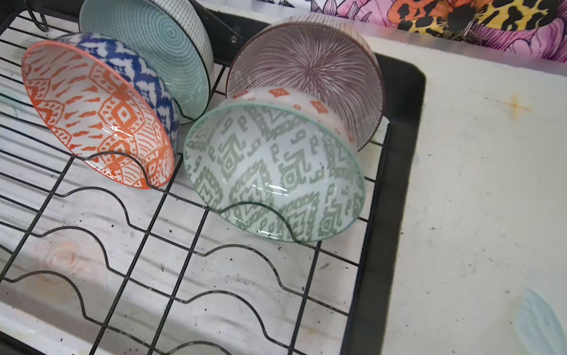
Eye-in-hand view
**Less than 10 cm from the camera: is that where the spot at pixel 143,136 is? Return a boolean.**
false

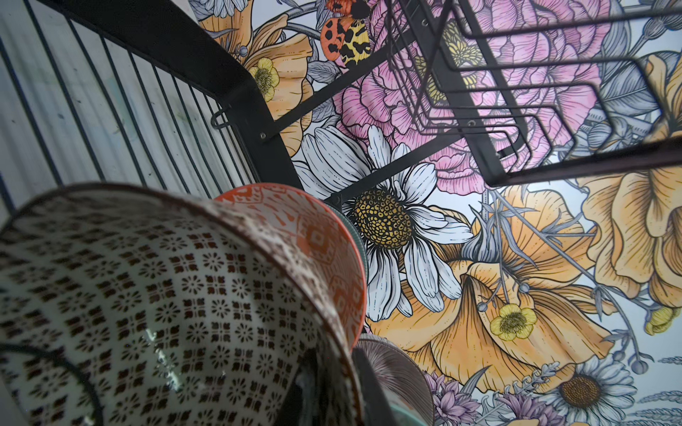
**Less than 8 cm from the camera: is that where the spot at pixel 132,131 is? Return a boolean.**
false

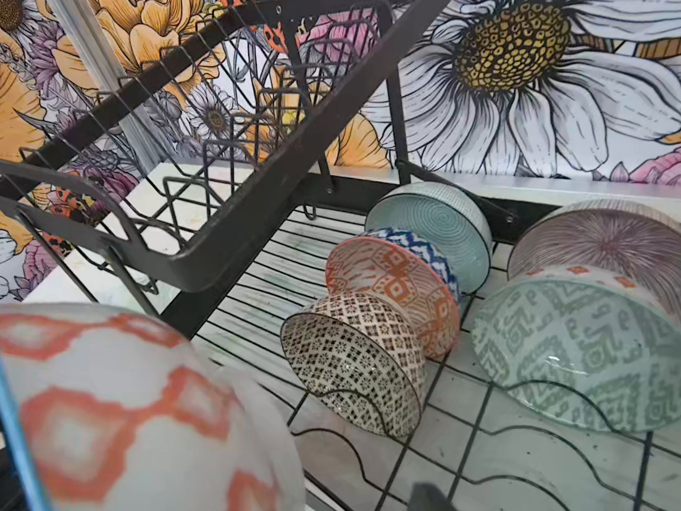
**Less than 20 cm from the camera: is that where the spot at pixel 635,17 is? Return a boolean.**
false

